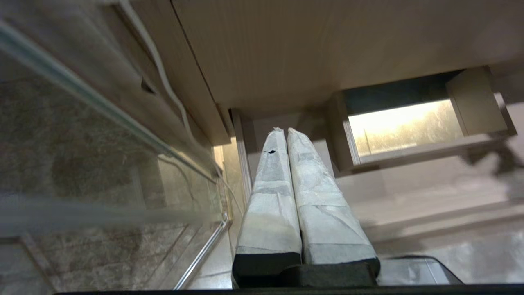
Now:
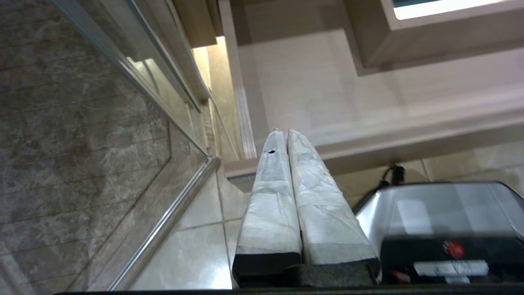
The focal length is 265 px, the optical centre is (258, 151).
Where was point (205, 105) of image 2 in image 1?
[219, 177]
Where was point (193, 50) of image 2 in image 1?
[212, 148]
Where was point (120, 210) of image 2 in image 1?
[154, 262]
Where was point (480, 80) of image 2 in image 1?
[422, 180]
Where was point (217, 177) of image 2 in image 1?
[230, 234]
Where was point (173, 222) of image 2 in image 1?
[196, 272]
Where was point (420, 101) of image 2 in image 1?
[379, 197]
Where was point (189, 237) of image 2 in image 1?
[208, 282]
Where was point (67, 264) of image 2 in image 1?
out of view
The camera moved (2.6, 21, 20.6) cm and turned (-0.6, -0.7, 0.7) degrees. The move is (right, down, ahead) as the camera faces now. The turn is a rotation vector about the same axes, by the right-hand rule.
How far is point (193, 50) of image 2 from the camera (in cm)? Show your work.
In image 1: (212, 148)
Lens distortion: small
Corrected for the turn = (212, 148) rotated by (0.6, 0.7, -0.7) degrees = (215, 146)
Shift in y = 146 − 50 = 96 px
Pixels from centre = 146 − 151 = -5 px
Depth = (focal length × move down − pixels from centre × move ahead) ÷ shift = (265 × 21 − (-5) × 20.6) ÷ 96 = (5565 − (-103)) ÷ 96 = 5668 ÷ 96 = 59.0 cm
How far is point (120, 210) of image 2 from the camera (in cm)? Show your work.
In image 1: (154, 262)
Lens distortion: small
Corrected for the turn = (154, 262) rotated by (0.6, 0.7, -0.7) degrees = (159, 259)
Shift in y = 259 − 210 = 49 px
Pixels from centre = 259 − 151 = 108 px
Depth = (focal length × move down − pixels from centre × move ahead) ÷ shift = (265 × 21 − 108 × 20.6) ÷ 49 = (5565 − 2224.8) ÷ 49 = 3340.2 ÷ 49 = 68.2 cm
